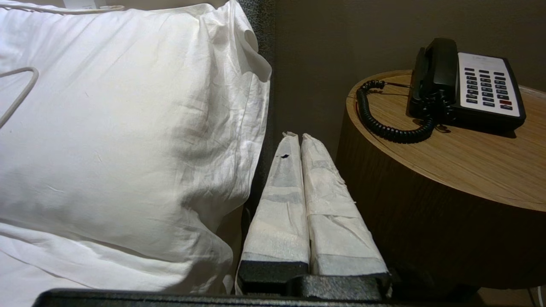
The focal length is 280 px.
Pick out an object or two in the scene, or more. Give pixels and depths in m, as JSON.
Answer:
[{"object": "handset", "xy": [435, 68], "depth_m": 0.433}]

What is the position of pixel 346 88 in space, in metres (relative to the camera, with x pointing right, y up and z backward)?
(0.189, 0.182, -0.745)

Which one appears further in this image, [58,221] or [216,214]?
[216,214]

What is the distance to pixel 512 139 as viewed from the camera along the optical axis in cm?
40.7

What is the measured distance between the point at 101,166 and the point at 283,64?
0.55 meters

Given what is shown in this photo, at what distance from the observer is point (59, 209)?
25.1 centimetres

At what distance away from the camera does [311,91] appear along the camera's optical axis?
75.8cm

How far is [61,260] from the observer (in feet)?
0.81

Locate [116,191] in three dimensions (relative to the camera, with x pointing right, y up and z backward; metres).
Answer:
(-0.144, -0.031, -0.253)

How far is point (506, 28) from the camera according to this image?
2.043ft

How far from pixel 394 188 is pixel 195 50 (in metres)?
0.32

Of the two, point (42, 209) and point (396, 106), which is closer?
point (42, 209)

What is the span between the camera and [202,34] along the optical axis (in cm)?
38.0

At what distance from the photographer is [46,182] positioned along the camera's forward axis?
254 millimetres

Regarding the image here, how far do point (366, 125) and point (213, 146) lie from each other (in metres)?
0.23

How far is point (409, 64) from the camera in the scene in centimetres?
68.8

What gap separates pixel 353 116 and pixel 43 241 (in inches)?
15.80

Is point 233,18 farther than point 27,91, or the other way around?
point 233,18
